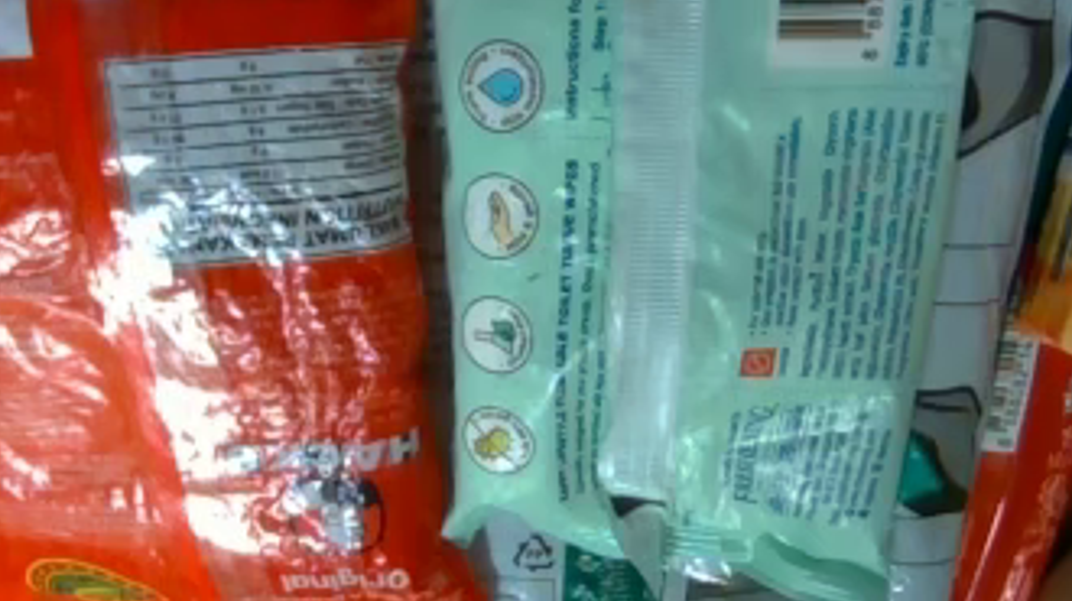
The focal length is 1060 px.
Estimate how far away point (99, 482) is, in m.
0.19
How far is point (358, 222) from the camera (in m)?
0.16
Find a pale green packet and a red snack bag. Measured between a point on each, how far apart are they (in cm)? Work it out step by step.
Pale green packet: pixel (550, 24), depth ≈ 15.0 cm
Red snack bag: pixel (102, 47), depth ≈ 14.8 cm
Offset in the image plane ≈ 6.4 cm
Depth offset = 15.0 - 14.8 = 0.2 cm
Total distance = sqrt(offset in the image plane^2 + depth offset^2) = sqrt(6.4^2 + 0.2^2) = 6.4 cm
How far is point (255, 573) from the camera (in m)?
0.20
